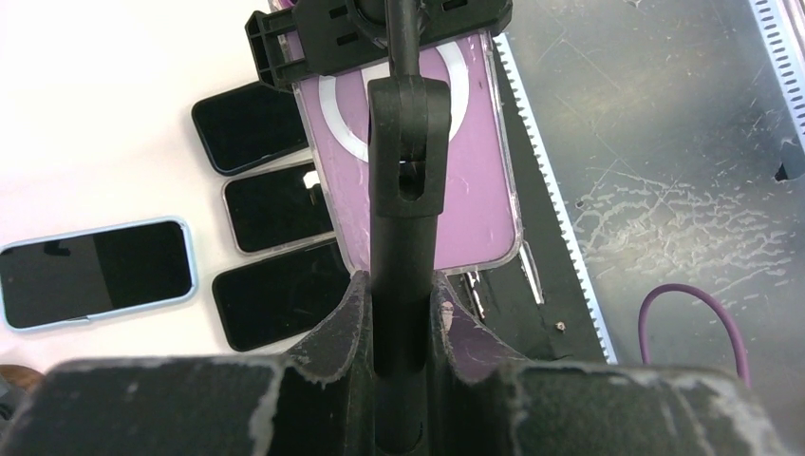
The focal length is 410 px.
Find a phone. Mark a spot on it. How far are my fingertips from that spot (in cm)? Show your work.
Where the fingertips would meet: at (403, 280), depth ≈ 14.9 cm
Phone: at (82, 275), depth ≈ 34.9 cm
Forward = object depth − fingertip depth = 34.9 − 14.9 = 20.0 cm
Right of the fingertips ≈ -27.9 cm
Down from the fingertips ≈ 2.1 cm
Distance = √(forward² + right² + down²) = √(20.0² + (-27.9)² + 2.1²) = 34.4 cm
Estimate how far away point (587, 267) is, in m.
0.438
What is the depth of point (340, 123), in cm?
15.0
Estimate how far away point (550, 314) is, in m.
0.425
